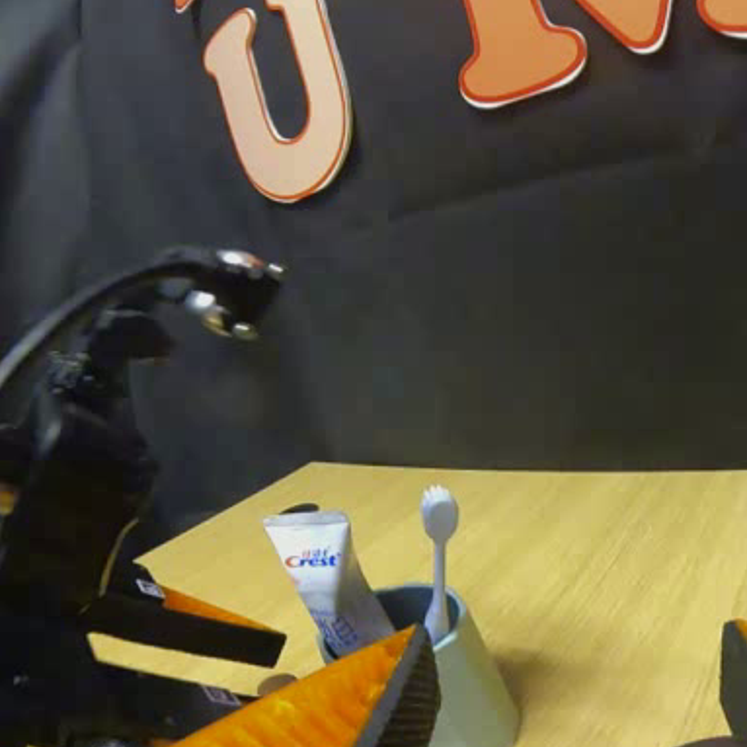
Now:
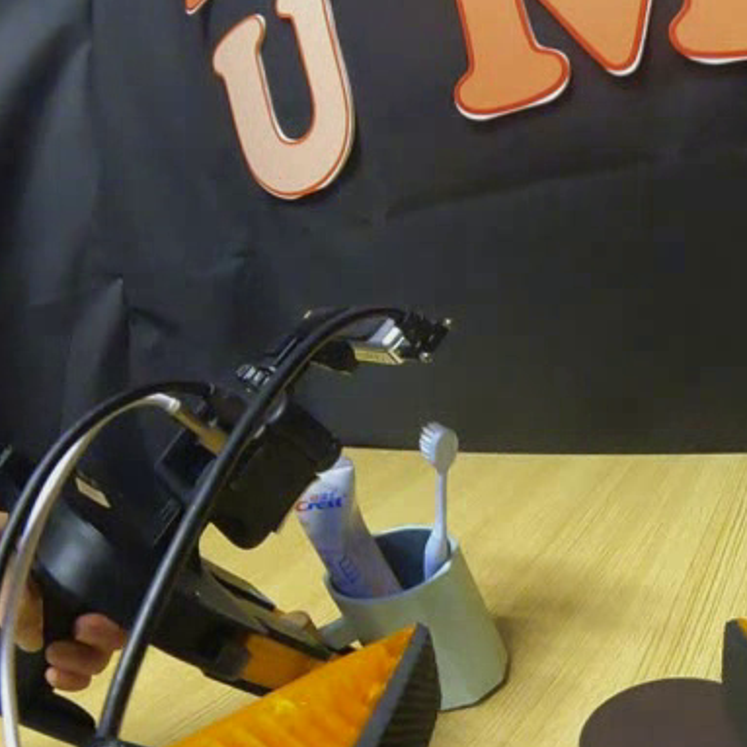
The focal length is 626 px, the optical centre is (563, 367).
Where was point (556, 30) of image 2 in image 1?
[570, 6]
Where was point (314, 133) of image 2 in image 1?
[310, 131]
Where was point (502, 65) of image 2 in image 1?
[510, 47]
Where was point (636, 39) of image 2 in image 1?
[660, 14]
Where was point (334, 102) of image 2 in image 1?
[330, 96]
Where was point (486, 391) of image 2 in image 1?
[500, 407]
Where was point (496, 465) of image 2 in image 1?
[513, 485]
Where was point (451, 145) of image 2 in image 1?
[458, 137]
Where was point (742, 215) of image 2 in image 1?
out of view
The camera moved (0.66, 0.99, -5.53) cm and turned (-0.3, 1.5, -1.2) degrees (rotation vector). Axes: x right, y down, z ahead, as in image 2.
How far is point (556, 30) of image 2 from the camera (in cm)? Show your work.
Same point in image 1: (570, 6)
Lens distortion: too large to triangulate
Depth by eye: about 45.6 cm
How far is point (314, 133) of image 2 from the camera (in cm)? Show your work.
Same point in image 1: (310, 131)
Lens distortion: too large to triangulate
Depth by eye: about 62.5 cm
